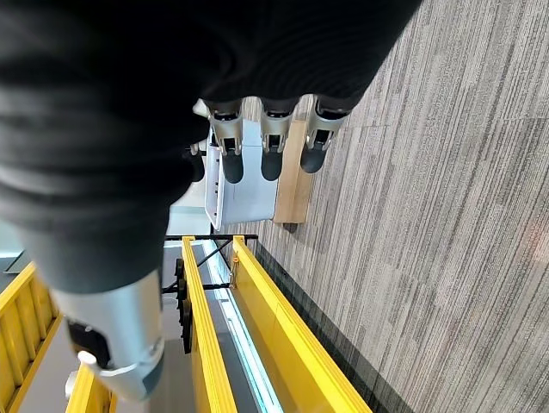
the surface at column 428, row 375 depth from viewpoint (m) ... 0.656
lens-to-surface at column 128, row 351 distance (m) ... 0.067
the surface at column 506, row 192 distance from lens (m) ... 0.526
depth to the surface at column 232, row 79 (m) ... 0.070
